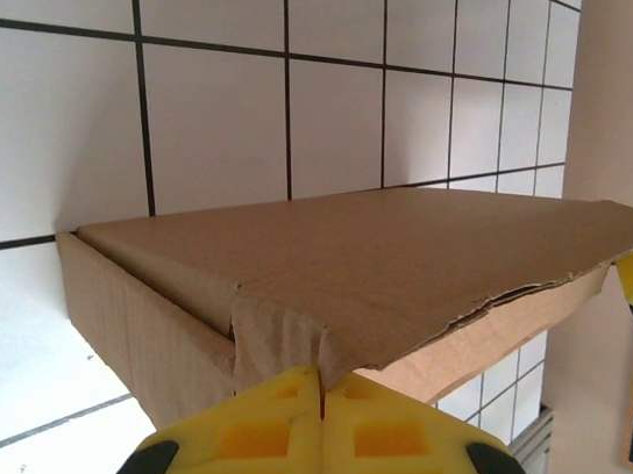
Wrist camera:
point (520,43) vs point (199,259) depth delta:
36 cm.
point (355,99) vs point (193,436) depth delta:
29 cm.
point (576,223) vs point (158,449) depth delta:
16 cm.
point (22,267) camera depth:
22 cm.
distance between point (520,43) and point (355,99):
27 cm.
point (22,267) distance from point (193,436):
20 cm.
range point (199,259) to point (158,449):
9 cm.
